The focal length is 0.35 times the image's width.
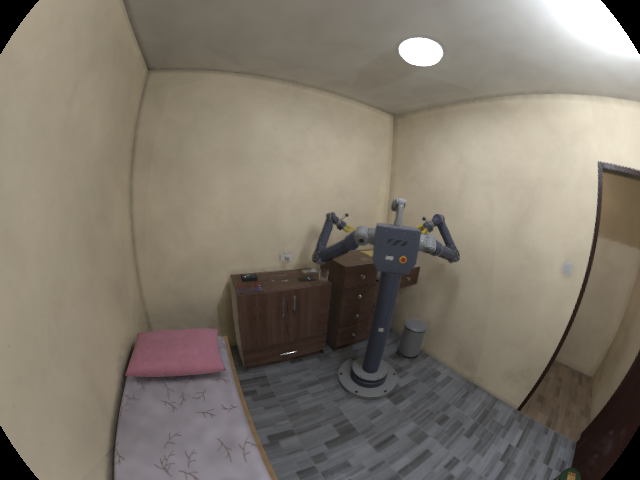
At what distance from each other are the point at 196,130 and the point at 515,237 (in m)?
2.67

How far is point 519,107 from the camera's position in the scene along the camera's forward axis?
104.4cm

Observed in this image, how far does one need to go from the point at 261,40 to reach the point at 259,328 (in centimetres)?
212.9

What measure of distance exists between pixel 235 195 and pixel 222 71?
113.4 cm

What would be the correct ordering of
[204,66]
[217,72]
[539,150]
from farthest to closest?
[217,72] > [204,66] > [539,150]

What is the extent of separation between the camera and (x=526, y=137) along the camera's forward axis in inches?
41.95

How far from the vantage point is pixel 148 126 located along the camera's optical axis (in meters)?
1.24

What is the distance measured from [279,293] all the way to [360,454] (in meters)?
1.34

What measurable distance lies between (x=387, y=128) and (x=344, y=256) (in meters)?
1.59

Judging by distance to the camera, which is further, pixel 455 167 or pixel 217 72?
pixel 455 167

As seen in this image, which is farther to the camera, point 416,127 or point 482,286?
point 416,127

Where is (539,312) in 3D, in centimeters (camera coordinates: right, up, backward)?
(167.2, -55.2, -104.1)

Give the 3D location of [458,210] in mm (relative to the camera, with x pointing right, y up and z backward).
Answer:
(1259, 268, -1746)

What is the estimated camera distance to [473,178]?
1576mm

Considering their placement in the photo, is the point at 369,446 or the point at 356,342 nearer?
the point at 369,446

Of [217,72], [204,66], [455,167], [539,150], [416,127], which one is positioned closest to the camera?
[539,150]

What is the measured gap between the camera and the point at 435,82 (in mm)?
1343

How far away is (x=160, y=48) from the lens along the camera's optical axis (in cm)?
85.4

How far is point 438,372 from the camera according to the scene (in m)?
1.71

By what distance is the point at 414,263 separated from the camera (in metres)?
1.37

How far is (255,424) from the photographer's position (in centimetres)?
114.8

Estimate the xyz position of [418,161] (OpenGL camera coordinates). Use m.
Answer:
(1.044, 0.832, -2.105)

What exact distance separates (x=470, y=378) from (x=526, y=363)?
610 mm
